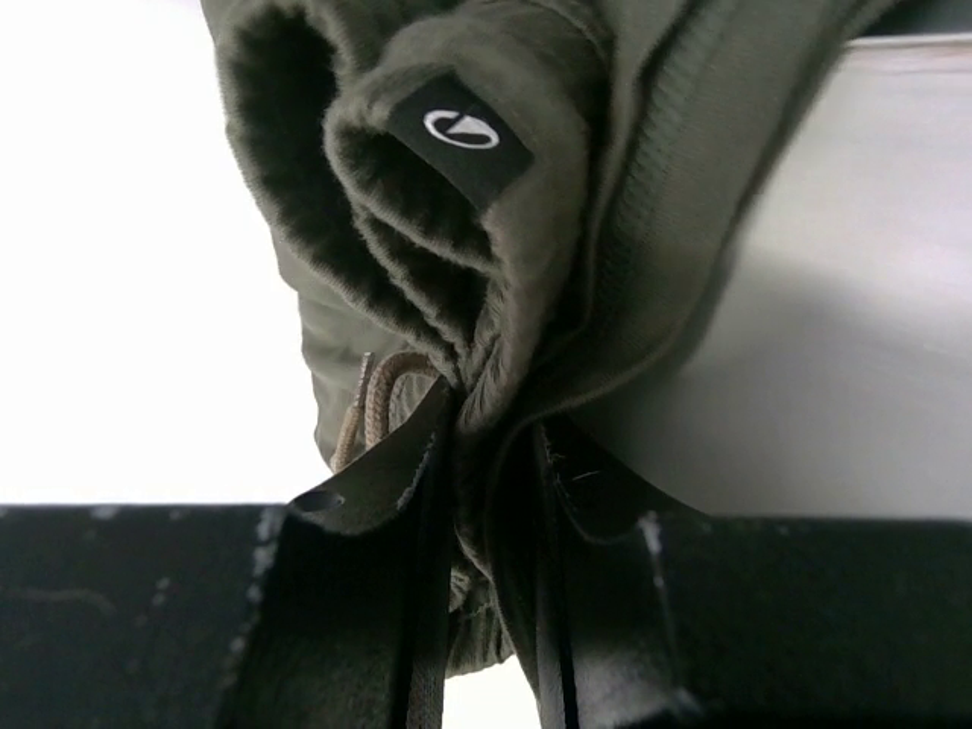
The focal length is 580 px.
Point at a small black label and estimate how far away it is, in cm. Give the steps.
Location: (444, 122)
Endpoints: (412, 95), (509, 182)
Apparent size = √((509 − 412)² + (182 − 95)²) = 130 px
Actual size ≈ 2.4 cm
Distance = focal length × actual size / apparent size = 580 × 2.4 / 130 = 10.7 cm
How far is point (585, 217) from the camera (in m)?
0.115
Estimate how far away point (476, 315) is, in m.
0.127
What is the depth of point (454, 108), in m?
0.104
